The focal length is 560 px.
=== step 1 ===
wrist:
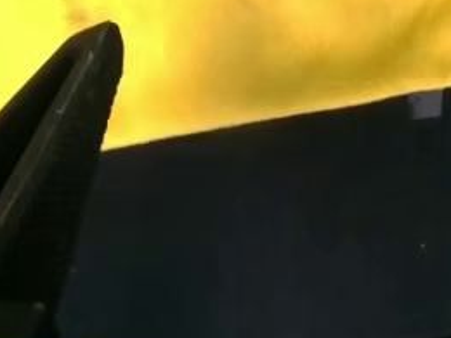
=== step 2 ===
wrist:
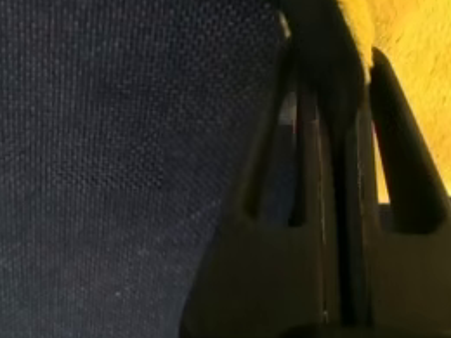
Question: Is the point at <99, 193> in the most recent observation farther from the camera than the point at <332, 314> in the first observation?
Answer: no

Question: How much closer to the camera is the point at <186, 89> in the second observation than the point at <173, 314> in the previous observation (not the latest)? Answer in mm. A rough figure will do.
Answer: 184

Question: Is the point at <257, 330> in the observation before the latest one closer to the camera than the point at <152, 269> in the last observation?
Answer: no

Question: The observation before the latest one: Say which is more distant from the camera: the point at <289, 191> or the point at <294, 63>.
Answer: point at <289, 191>

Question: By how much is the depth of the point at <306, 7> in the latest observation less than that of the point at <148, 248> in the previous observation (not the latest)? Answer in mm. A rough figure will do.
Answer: 192

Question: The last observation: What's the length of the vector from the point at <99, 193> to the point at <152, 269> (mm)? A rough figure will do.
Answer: 32

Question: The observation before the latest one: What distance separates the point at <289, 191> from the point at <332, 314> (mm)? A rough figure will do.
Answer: 91

